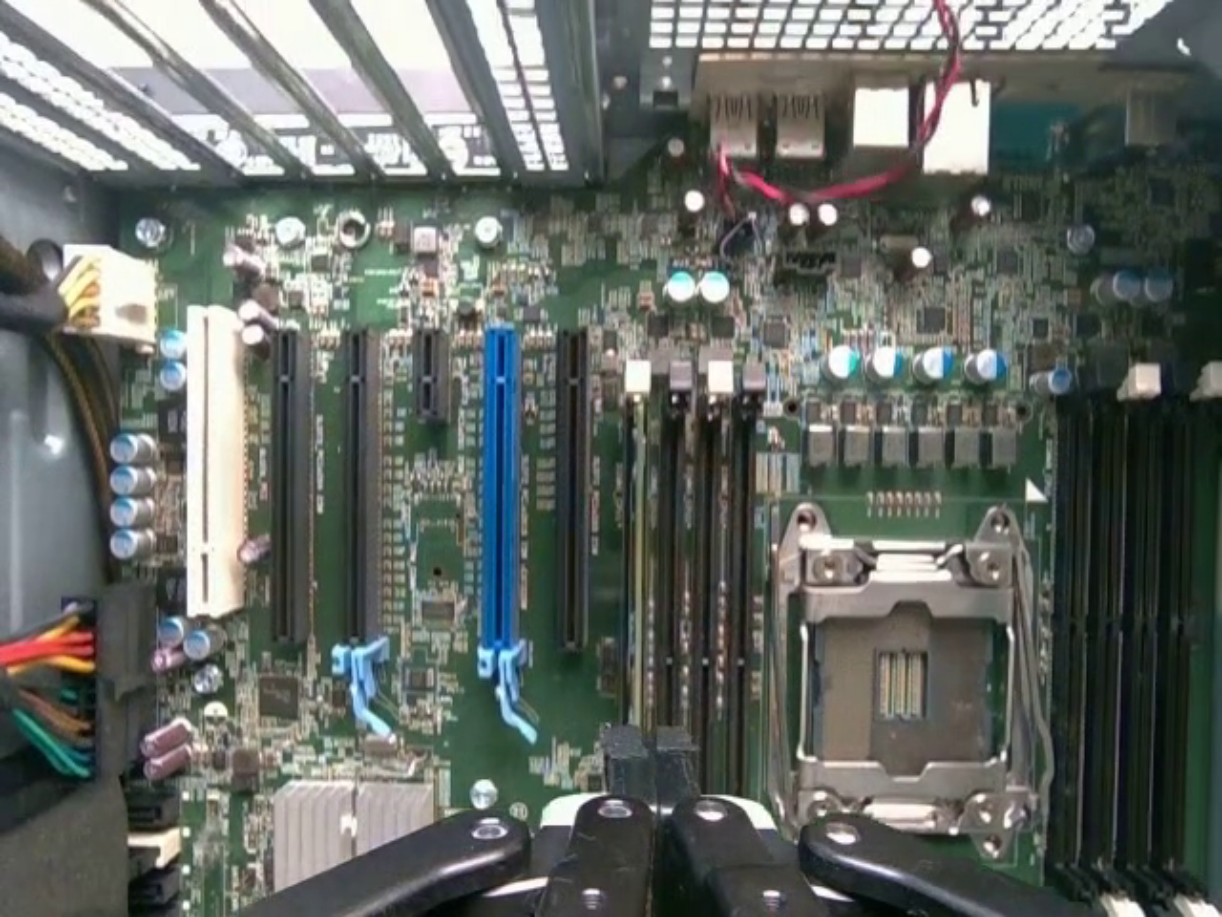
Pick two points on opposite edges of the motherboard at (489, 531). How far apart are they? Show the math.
True size ≈ 27.6 cm
Edges: (119, 548), (1056, 507)
Size in the image = sqrt((1056 - 119)^2 + (548 - 507)^2) = 938 px
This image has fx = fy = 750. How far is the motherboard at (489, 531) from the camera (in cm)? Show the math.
Depth = focal length * true size / size in the image = 750 * 27.6 / 938 = 22.1 cm
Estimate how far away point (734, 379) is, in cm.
21.4
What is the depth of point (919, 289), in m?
0.221
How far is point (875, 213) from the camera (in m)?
0.220
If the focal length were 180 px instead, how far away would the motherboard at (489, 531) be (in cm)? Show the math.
Depth = focal length * true size / size in the image = 180 * 27.6 / 938 = 5.3 cm
